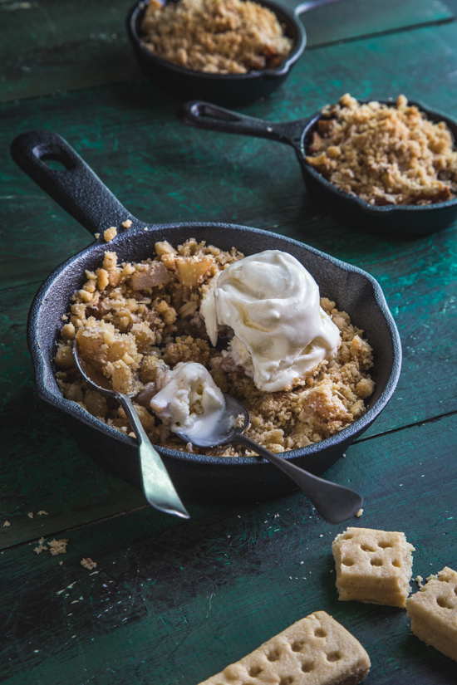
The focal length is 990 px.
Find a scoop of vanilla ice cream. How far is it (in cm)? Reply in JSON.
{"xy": [270, 318], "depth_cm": 44.3}
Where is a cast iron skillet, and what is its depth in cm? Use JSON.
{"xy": [141, 247], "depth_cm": 50.1}
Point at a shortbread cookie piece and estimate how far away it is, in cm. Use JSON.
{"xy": [373, 566], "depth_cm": 41.4}
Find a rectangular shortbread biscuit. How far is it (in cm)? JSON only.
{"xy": [301, 658], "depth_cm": 38.9}
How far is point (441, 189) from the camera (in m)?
0.568
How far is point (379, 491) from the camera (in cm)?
46.1
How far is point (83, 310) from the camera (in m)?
0.476
